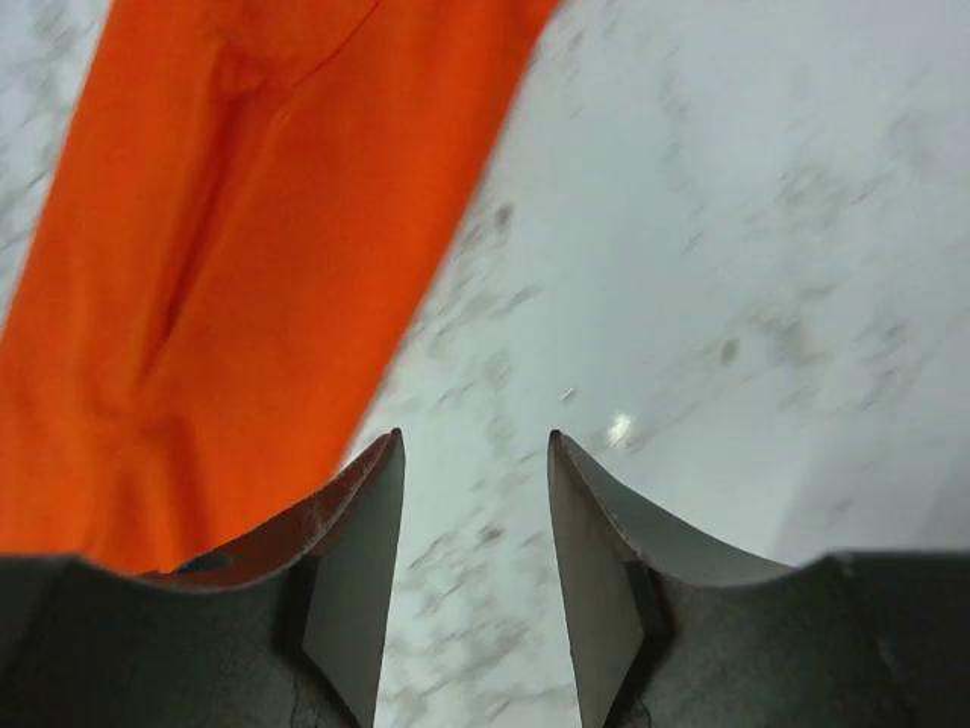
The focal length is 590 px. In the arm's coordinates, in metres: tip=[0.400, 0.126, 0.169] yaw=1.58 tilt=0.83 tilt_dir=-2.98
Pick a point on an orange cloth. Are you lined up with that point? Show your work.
Orange cloth: pixel (267, 173)
Going straight down, the gripper lands at: (529, 389)
Offset right in the picture ≈ -0.134 m
Offset up in the picture ≈ 0.113 m
Picture right, in the arm's axes = (cos(yaw), sin(yaw)) = (cos(1.58), sin(1.58)) = (-0.009, 1.000)
Picture up, in the arm's axes = (-sin(yaw), cos(yaw)) = (-1.000, -0.009)
Move = offset right × picture right + offset up × picture up = -0.134 × (-0.009, 1.000) + 0.113 × (-1.000, -0.009) = (-0.112, -0.135) m
New position = tip + move = (0.400, 0.126) + (-0.112, -0.135) = (0.288, -0.009) m
Distance to move = √((-0.112)² + (-0.135)²) = 0.175 m
Lined up (within 0.02 m)? 0.175 ≥ 0.02, so no
